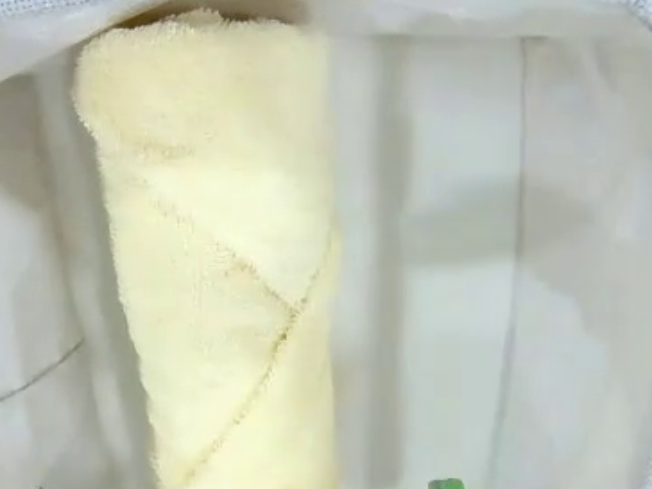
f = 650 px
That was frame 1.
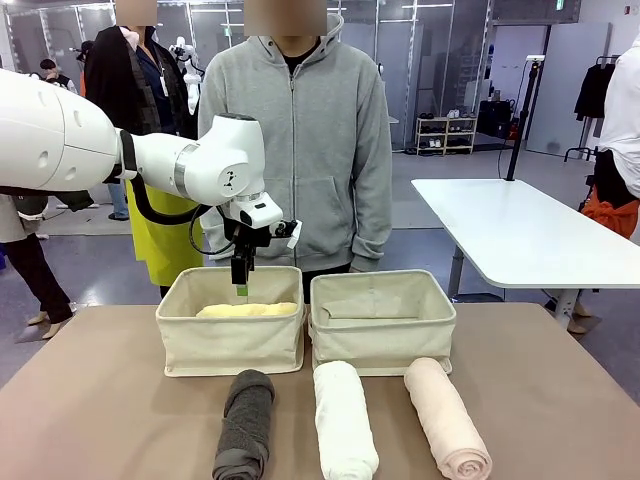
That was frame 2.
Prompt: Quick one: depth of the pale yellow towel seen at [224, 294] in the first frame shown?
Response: 201 millimetres.

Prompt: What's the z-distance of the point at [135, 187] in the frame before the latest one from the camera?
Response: 189 millimetres.

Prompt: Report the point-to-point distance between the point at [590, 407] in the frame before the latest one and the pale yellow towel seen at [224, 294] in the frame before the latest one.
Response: 129 millimetres.

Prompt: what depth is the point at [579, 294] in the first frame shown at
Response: 222 millimetres.

